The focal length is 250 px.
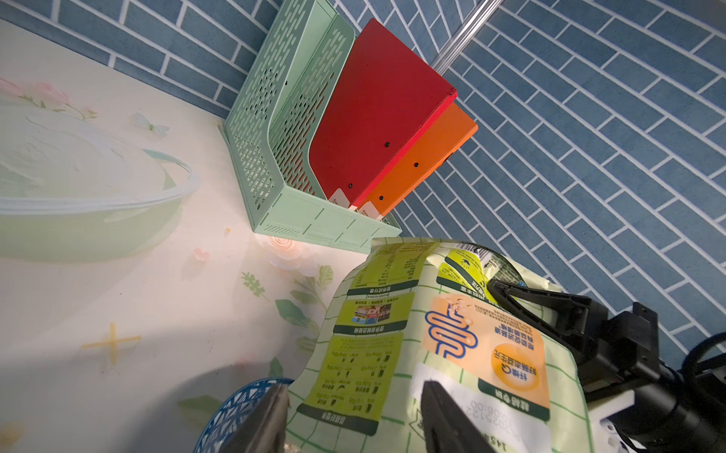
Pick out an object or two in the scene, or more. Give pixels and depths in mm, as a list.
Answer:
- green file rack (290, 164): 484 mm
- bag (432, 333): 167 mm

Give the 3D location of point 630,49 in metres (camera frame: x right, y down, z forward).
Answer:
(0.586, -0.386, 0.542)

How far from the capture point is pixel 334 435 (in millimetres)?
146

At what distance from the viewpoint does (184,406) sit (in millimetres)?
203

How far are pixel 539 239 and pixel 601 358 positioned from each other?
0.531 m

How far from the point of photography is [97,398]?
6.87 inches

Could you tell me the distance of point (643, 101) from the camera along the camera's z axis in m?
0.529

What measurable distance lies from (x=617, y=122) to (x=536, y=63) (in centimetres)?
22.9

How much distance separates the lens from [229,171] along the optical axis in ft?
1.423

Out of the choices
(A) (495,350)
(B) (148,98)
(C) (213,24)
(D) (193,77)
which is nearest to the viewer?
(A) (495,350)

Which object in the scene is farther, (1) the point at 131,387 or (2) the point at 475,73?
(2) the point at 475,73

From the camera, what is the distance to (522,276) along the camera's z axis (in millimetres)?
250

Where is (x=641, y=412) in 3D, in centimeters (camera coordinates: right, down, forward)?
(20.7, 11.4, 18.2)

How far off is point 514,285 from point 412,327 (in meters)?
0.135

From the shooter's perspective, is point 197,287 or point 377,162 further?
point 377,162

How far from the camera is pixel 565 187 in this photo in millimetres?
599

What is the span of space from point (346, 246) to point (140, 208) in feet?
1.107

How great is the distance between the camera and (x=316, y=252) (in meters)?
0.458
